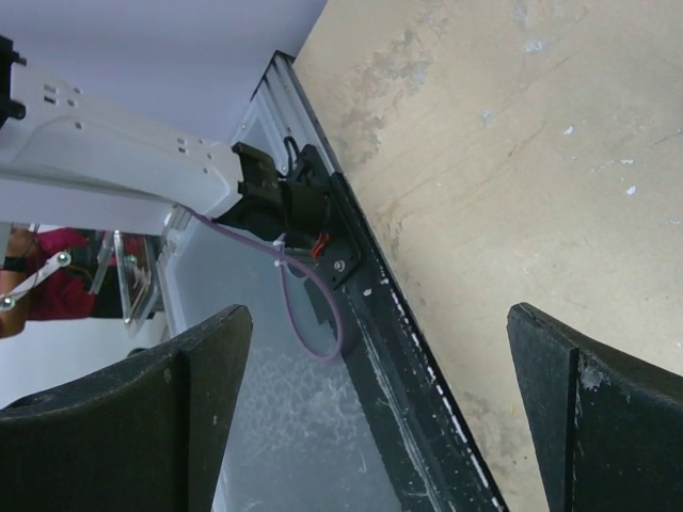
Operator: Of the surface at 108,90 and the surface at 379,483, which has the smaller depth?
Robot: the surface at 379,483
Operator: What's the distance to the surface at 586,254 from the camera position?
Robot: 0.335 m
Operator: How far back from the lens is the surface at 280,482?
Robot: 0.633 m
